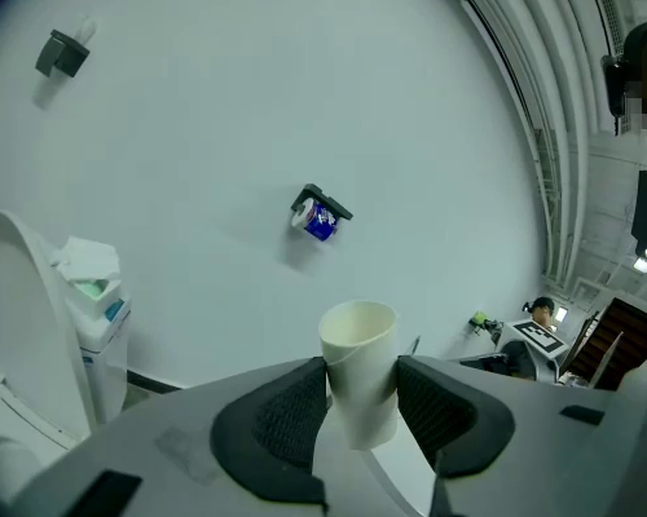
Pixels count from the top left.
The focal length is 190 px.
The white cardboard tube at 359,358 lies at roughly 9 centimetres from the camera.
The distance of the blue-wrapped roll at 320,217 from pixel 375,327 is about 48 centimetres.
From the viewpoint of this photo, the blue-wrapped roll at 320,217 is 56 centimetres away.
Pixel 391,173 and the white cardboard tube at 359,358 are 79 centimetres apart.
Straight-line distance, pixel 526,186 to pixel 514,313: 205 centimetres.
From where the picture was taken, pixel 447,123 is about 72 centimetres away.
Of pixel 391,173 and pixel 375,327, the more remote from the camera is pixel 391,173.
